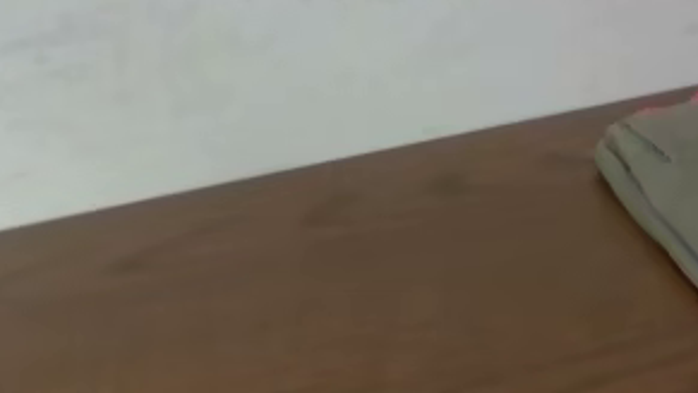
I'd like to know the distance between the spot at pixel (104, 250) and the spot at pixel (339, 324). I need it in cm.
21.4 centimeters

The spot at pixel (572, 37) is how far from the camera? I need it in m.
0.581 meters

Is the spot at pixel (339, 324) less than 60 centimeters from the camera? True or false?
true

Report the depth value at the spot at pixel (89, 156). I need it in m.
0.583 meters

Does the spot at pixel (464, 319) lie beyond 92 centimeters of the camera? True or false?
false

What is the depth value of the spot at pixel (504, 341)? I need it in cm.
38.6 centimeters

